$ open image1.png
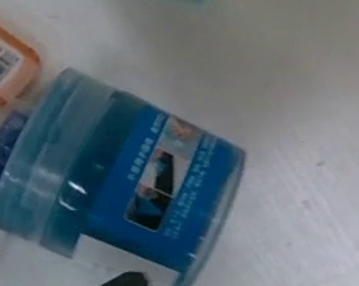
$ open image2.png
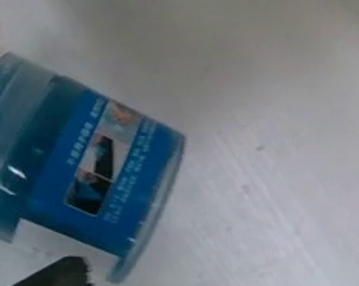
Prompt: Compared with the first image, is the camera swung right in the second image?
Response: yes

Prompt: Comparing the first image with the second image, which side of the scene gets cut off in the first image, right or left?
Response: right

